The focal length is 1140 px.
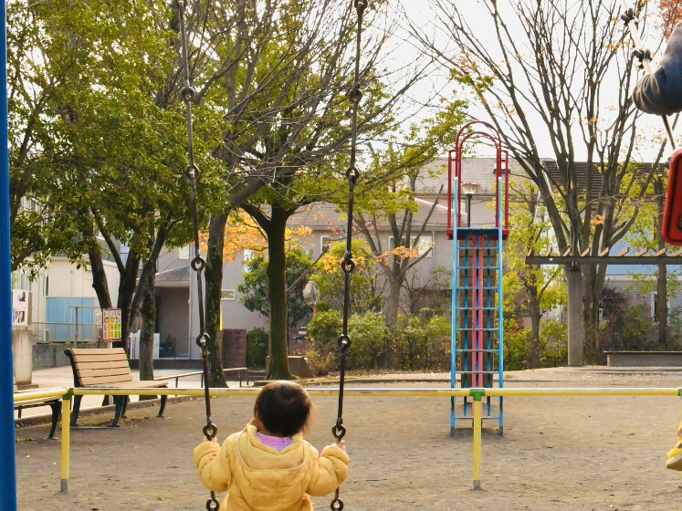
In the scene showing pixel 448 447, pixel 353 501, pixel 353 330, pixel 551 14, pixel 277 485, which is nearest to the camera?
pixel 277 485

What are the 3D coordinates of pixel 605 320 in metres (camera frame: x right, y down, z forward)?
(7.35, 1.83, 31.15)

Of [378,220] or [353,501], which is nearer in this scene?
[353,501]

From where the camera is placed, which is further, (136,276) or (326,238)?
(326,238)

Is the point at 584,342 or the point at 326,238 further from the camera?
the point at 326,238

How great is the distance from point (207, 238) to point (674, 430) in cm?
1157

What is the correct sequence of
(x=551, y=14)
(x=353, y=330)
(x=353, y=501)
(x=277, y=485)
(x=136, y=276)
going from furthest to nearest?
(x=353, y=330) > (x=551, y=14) > (x=136, y=276) > (x=353, y=501) > (x=277, y=485)

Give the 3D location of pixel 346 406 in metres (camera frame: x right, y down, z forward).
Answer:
(0.08, 1.92, 14.65)

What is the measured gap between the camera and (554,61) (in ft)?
78.0

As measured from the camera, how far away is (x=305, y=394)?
4220mm

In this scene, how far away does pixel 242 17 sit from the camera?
18036 mm

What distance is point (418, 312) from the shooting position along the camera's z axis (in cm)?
3502

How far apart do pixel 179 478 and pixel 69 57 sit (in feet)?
19.7

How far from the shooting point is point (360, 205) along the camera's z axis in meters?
23.7

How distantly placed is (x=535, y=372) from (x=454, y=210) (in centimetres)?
947

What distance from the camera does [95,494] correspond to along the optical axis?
8.23 meters

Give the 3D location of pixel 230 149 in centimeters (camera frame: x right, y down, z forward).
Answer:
(-172, -167, 1811)

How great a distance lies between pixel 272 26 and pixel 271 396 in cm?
1498

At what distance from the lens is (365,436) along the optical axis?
11.9m

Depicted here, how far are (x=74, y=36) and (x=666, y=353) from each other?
16.3m

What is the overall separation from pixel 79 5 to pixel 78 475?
19.6 feet

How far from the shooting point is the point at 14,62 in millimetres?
13068

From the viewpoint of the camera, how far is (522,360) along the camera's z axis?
30.0 m
